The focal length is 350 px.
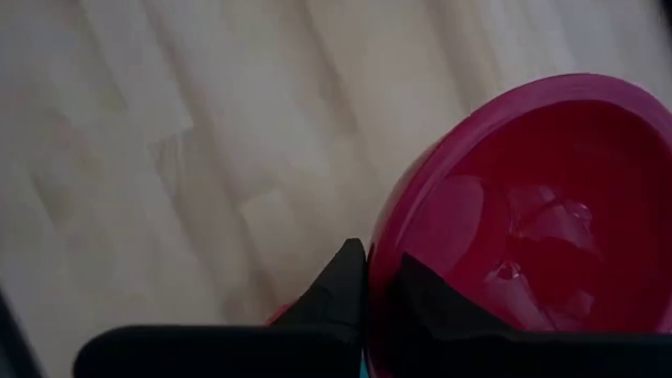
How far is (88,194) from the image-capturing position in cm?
29.2

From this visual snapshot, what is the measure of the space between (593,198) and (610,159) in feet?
0.054

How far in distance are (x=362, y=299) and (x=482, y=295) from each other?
3.25 inches

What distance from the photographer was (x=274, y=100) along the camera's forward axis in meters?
0.320

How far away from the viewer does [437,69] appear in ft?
1.140

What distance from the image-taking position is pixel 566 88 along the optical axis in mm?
102

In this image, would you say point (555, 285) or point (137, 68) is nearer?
point (555, 285)

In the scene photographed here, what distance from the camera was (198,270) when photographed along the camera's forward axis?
1.007 ft

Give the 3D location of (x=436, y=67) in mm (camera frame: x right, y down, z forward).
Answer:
(101, -122, 347)

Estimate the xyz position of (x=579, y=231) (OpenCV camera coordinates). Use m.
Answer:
(0.097, 0.017, 0.137)

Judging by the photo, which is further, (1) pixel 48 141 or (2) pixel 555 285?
(1) pixel 48 141

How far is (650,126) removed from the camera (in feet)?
0.378

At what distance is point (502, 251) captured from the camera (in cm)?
13.5

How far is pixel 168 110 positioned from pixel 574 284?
1.033 feet

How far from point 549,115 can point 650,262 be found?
75 mm

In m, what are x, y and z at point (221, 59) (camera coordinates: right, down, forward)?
(-0.104, -0.117, 0.312)

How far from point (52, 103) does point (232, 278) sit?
212 mm

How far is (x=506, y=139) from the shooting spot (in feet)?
0.399

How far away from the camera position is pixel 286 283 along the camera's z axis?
1.049 ft

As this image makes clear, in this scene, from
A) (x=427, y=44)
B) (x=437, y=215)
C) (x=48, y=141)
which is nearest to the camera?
(x=437, y=215)

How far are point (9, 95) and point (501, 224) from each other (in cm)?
37.8

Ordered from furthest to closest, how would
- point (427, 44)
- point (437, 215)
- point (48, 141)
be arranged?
point (427, 44) → point (48, 141) → point (437, 215)
